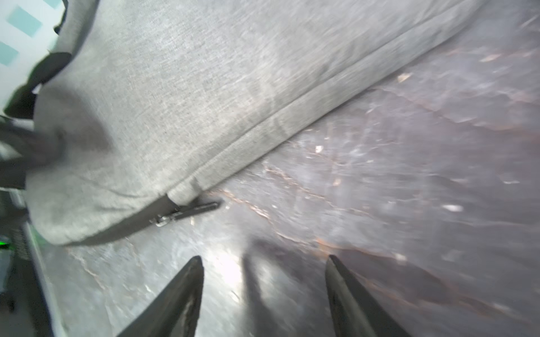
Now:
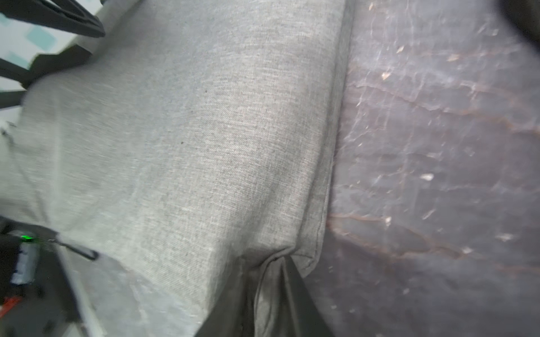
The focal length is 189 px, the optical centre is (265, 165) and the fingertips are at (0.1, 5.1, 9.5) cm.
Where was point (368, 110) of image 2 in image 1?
[381, 119]
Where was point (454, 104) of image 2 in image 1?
[488, 116]
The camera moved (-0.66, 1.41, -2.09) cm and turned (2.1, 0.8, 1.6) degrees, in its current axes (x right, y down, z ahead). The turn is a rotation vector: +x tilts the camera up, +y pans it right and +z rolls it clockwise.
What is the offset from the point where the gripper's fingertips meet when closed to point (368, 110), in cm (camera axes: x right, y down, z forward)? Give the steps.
Match in image 1: (381, 119)
Lens distortion: small, but non-square pixels can throw off triangulation
Depth ~ 14.2 cm
Right of the camera ~ 7.7 cm
Down from the camera ~ -3.9 cm
From the fingertips = (right, down, depth) - fingertips = (7.7, -3.9, 14.2) - (0.1, 5.1, 9.5) = (7.6, -9.0, 4.7) cm
Between the fingers? no
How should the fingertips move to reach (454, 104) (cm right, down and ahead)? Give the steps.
Match in image 1: (488, 116)
Lens distortion: small
With the camera's turn undone = (488, 116) rotated by (-2.1, -0.8, -1.6) degrees = (478, 118)
Parallax in x = 478 - 454 = 24 px
Pixels from centre = 478 - 265 = 213 px
Depth = (focal length * move right - pixels from centre * move ahead) / parallax = (189 * (-0.66) - 213 * (-2.09)) / 24 = (-124.74 - (-445.17)) / 24 = 320.43 / 24 = 13.4 cm
Right of the camera ~ 13.4 cm
Down from the camera ~ -4.1 cm
From the fingertips = (right, down, depth) - fingertips = (13.4, -4.1, 13.4) - (0.1, 5.1, 9.5) = (13.3, -9.2, 3.9) cm
Between the fingers? no
